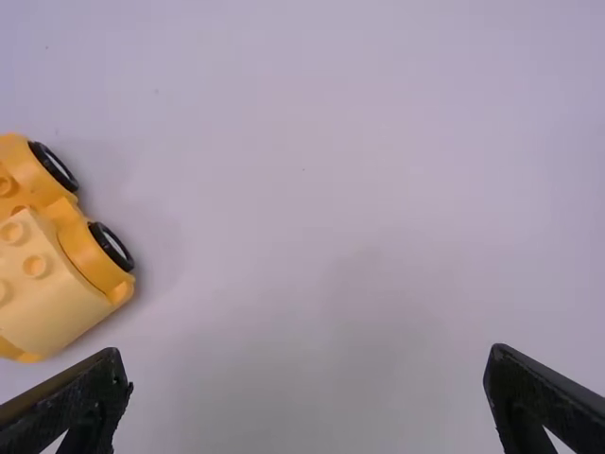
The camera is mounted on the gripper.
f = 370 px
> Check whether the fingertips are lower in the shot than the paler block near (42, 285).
yes
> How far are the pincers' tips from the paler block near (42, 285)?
around 110 mm
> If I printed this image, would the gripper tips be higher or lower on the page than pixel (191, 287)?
lower
